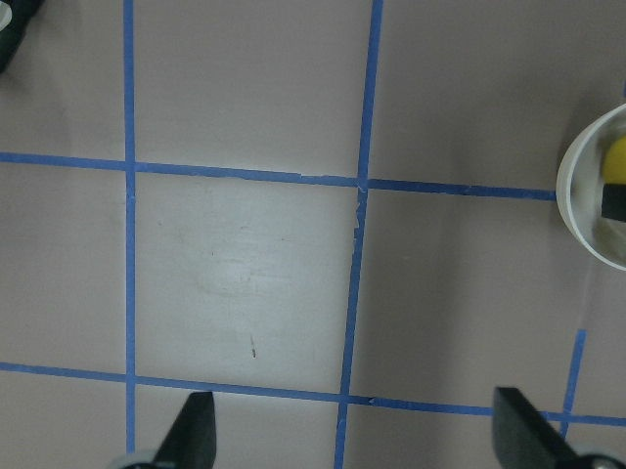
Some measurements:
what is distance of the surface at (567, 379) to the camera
48.4 cm
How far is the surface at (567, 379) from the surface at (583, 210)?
18.2 cm
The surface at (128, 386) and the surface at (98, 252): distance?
15.8 cm
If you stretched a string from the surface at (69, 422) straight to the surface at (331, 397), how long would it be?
30.8 cm
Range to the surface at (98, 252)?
48.8 cm
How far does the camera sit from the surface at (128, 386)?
51.6 cm
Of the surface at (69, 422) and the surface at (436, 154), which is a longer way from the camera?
The surface at (69, 422)
